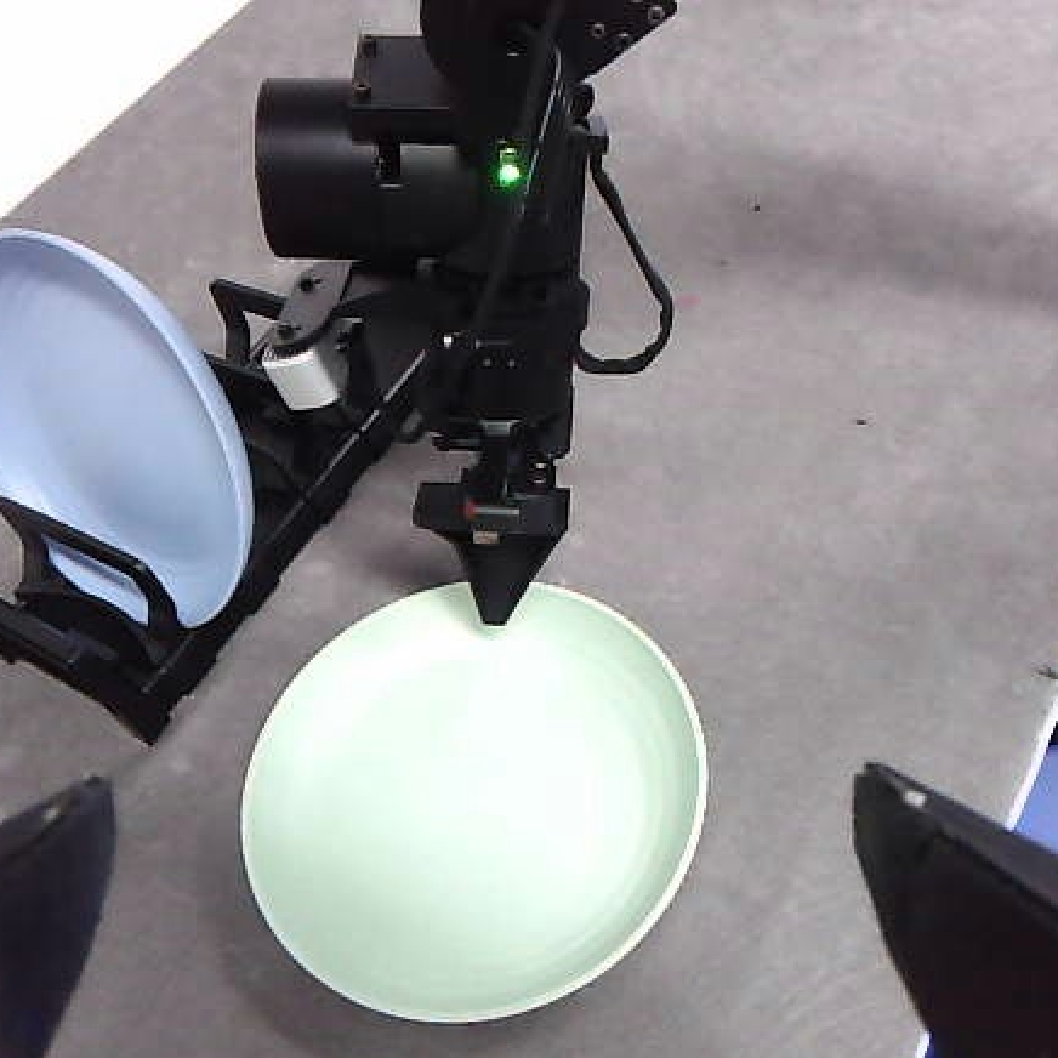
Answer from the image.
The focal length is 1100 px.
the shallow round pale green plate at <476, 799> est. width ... 8 inches
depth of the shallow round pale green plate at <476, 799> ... 19 inches
